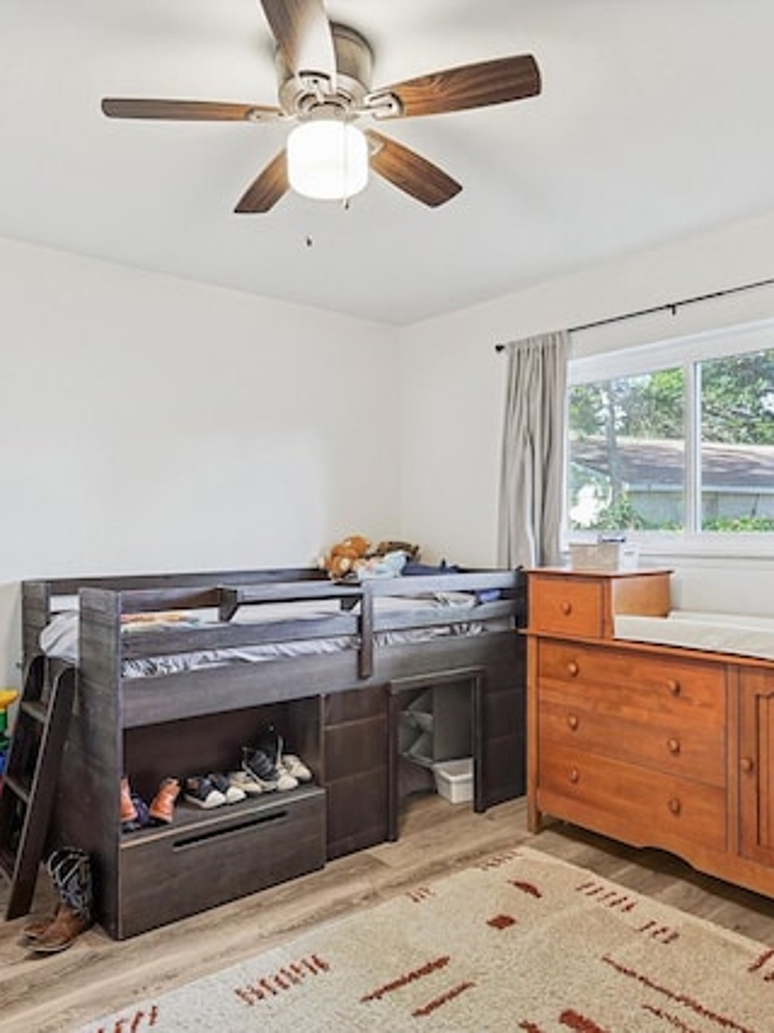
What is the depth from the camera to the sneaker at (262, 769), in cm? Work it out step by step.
Opposite edges: (242, 749), (276, 788)
Actual size across the view: about 19.5 cm
Apparent size = sqrt((276 - 242)^2 + (788 - 749)^2) = 52 px
Focal length: about 760 px
Distance = focal length * actual size / apparent size = 760 * 19.5 / 52 = 285.0 cm
